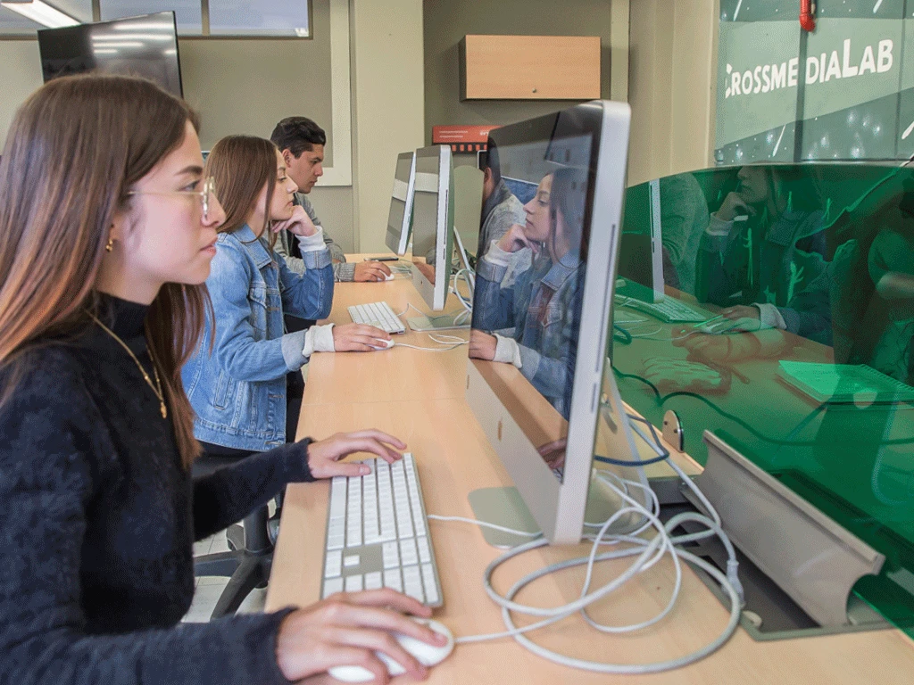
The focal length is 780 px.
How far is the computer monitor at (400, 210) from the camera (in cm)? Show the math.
Edges: (408, 151), (395, 254)
Actual size ~ 36.3 cm
Size in pixels = sqrt((408 - 395)**2 + (254 - 151)**2) = 104 px
Distance from the camera = focal length * actual size / size in pixels = 780 * 36.3 / 104 = 272.2 cm
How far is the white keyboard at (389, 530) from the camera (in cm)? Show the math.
Edges: (407, 452), (407, 595)
Actual size ~ 16.7 cm
Size in pixels = 595 - 452 = 143 px
Distance from the camera = focal length * actual size / size in pixels = 780 * 16.7 / 143 = 91.1 cm
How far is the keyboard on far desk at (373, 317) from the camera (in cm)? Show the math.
Edges: (347, 309), (404, 327)
Actual size ~ 18.1 cm
Size in pixels = sqrt((404 - 347)**2 + (327 - 309)**2) = 60 px
Distance from the camera = focal length * actual size / size in pixels = 780 * 18.1 / 60 = 235.3 cm
